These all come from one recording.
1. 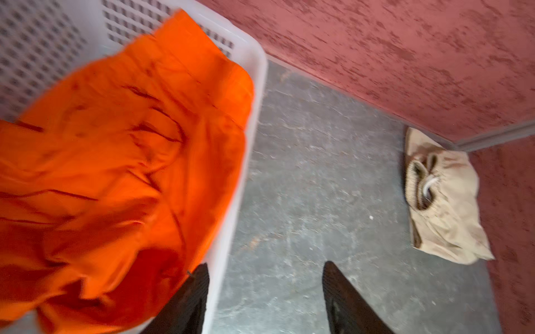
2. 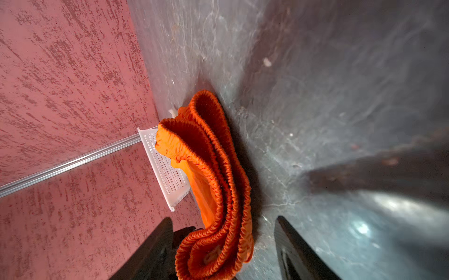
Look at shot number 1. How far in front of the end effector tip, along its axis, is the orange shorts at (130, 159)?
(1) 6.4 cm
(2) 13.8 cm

2

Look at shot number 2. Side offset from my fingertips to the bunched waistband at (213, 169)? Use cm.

0.5 cm to the left

